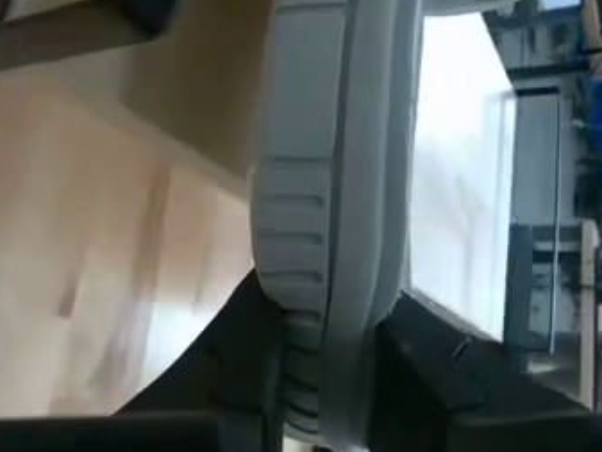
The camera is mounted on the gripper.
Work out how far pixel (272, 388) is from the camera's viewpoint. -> About 6.7 cm.
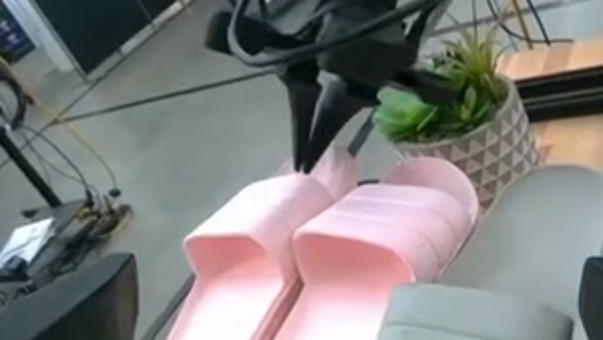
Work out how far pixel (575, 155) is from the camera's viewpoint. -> About 69.5 cm.
